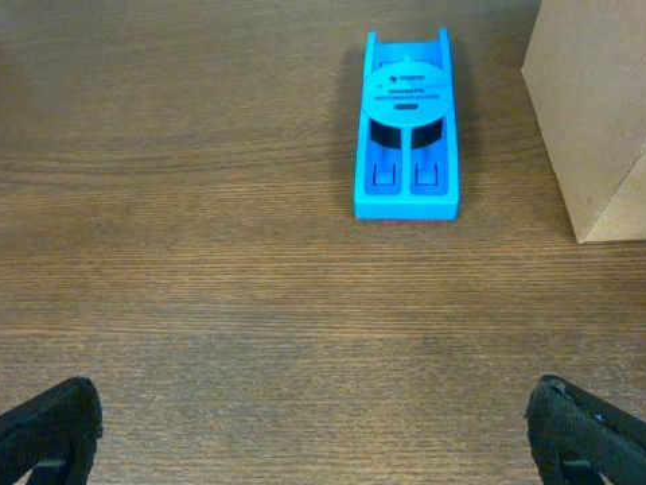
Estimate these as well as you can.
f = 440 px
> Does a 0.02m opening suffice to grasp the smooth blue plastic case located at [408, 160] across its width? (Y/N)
N
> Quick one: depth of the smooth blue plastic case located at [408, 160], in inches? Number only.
9.0
